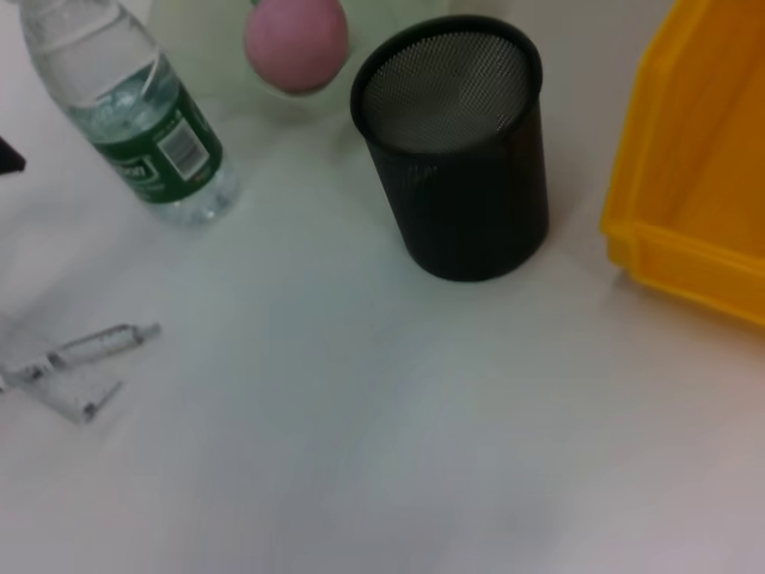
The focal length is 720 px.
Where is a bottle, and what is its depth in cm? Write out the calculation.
Pixel: (104, 71)
Edges: (84, 136), (171, 67)
Apparent span = sqrt((171 - 84)**2 + (136 - 67)**2) = 111 px
Real span ~ 5.8 cm
Distance = focal length * real span / apparent span = 720 * 5.8 / 111 = 37.6 cm
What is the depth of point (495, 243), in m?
0.35
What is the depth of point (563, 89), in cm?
43.2
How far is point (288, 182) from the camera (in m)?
0.45
